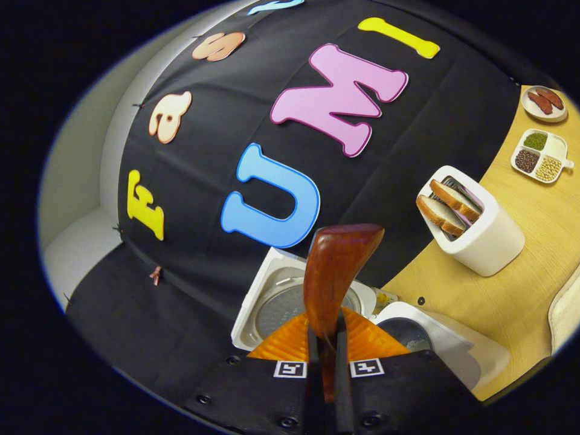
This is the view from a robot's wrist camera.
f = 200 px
<question>how far is the spot at pixel (429,235) from the spot at pixel (360,351) in real life
Answer in centimeters. Reply in plain English.</question>
<answer>Measured point to point, the spot at pixel (360,351) and the spot at pixel (429,235) are 60.8 centimetres apart.</answer>
<question>If you measured straight from the spot at pixel (177,184) to the spot at pixel (362,222) with a ruler, what would you get? Answer in centimeters. Reply in plain English.</question>
<answer>As the crow flies, the spot at pixel (177,184) to the spot at pixel (362,222) is 69.4 centimetres.</answer>
<question>nearer the camera? the spot at pixel (177,184) or the spot at pixel (360,351)
Reply in plain English.</question>
<answer>Depth-wise, of the spot at pixel (177,184) and the spot at pixel (360,351), the nearer is the spot at pixel (360,351).</answer>
<question>Could you estimate how far the spot at pixel (475,186) is from the camera? Answer in centimeters. Reply in plain English.</question>
<answer>The range from the camera to the spot at pixel (475,186) is 20.2 centimetres.</answer>
<question>Which has the larger depth value, the spot at pixel (415,152) or the spot at pixel (362,222)? Reply in plain English.</question>
<answer>Given the spot at pixel (415,152) and the spot at pixel (362,222), the farther one from the lens is the spot at pixel (362,222).</answer>
<question>Find the depth of the spot at pixel (164,205). Answer in centimeters. Reply in plain English.</question>
<answer>In camera coordinates, the spot at pixel (164,205) has a depth of 68.4 centimetres.</answer>
